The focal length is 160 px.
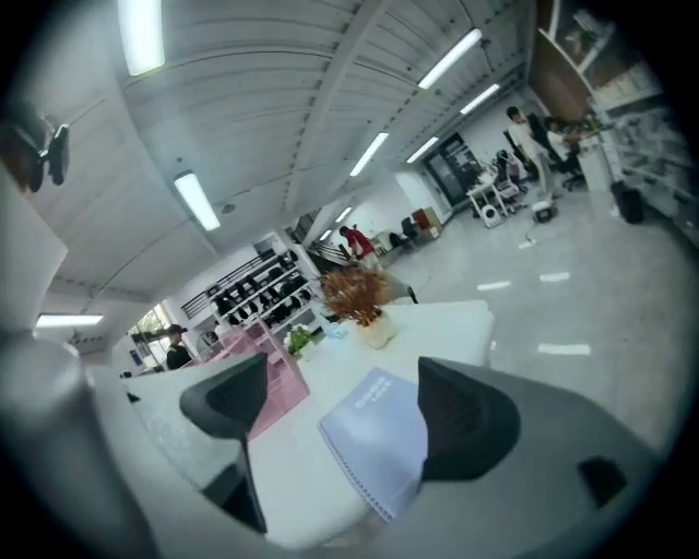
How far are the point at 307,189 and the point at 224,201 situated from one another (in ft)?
6.64

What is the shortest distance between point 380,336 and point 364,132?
12.499 ft

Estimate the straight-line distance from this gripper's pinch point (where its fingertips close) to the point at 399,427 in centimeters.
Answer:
22.7

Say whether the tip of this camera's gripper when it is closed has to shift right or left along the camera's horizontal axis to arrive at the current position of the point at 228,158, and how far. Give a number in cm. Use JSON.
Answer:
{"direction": "left", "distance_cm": 141.4}

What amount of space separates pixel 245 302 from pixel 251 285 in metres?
0.37

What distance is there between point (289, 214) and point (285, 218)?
0.568ft

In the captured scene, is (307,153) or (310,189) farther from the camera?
(310,189)

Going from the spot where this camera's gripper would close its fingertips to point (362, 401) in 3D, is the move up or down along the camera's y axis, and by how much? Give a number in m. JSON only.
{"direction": "down", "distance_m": 0.199}

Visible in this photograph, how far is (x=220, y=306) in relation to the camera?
2.77m

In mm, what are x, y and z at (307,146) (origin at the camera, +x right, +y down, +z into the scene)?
(-511, -2003, 2064)

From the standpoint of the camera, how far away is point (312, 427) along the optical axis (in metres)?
0.30

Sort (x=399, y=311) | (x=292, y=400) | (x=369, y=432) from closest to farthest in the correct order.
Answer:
(x=369, y=432), (x=292, y=400), (x=399, y=311)

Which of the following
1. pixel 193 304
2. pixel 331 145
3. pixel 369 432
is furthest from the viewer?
pixel 193 304

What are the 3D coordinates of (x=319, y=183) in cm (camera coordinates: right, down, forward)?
(-54.7, -238.4, 374.5)

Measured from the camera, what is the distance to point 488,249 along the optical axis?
2.05 m

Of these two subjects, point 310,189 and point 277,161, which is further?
point 310,189

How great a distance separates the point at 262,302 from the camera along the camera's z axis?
3090 millimetres

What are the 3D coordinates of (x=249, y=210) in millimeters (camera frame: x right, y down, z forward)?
(-1849, -1407, 2936)

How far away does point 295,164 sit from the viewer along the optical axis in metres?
2.50

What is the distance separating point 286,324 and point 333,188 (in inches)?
152.95

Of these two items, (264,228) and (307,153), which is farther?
(264,228)

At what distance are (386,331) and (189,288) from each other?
962.6 cm

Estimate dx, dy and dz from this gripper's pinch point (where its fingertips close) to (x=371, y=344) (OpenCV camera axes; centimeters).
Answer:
(9.1, 12.7, 33.2)

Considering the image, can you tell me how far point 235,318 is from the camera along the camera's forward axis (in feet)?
9.22

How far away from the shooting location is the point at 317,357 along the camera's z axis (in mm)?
612

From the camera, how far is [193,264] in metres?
2.98

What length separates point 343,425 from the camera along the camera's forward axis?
0.857 feet
